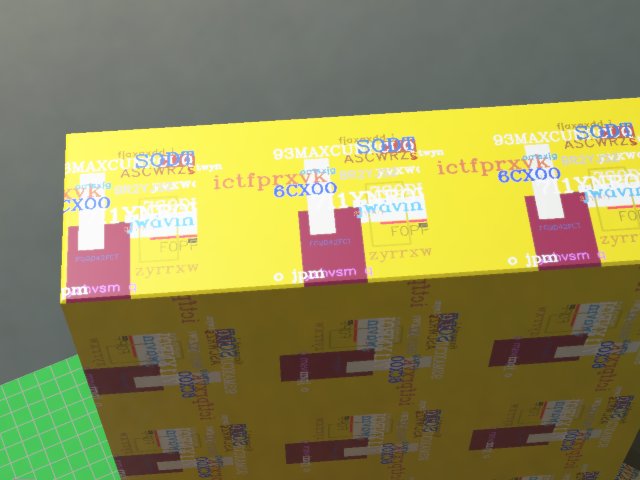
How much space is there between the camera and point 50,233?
35.78 inches

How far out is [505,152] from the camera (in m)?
0.367

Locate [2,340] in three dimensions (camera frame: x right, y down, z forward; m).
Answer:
(-0.243, 0.077, 0.989)

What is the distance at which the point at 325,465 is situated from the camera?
0.447 metres

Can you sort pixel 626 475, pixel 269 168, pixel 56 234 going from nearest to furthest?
pixel 269 168
pixel 626 475
pixel 56 234

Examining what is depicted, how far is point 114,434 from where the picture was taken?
0.412 meters

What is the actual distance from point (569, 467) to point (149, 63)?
445 mm

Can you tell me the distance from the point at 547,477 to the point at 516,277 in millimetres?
149

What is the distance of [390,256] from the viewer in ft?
1.142

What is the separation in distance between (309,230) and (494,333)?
0.213ft

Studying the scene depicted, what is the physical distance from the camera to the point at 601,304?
365 mm

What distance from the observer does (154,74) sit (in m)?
0.825

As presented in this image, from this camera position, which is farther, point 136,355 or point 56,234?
point 56,234

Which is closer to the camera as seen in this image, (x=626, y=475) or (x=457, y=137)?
(x=457, y=137)

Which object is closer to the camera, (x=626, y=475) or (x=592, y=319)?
(x=592, y=319)

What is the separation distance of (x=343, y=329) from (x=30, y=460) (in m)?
0.305

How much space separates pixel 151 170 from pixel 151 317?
4.3 centimetres

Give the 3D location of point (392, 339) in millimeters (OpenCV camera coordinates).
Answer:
(21, 29, 373)

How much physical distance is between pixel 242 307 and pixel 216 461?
4.09 inches

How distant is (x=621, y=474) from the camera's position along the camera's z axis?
53.6 centimetres

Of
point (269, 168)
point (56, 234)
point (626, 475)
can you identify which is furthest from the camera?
point (56, 234)

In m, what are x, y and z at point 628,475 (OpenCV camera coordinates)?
(0.127, 0.097, 0.533)

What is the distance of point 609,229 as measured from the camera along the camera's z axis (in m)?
0.353
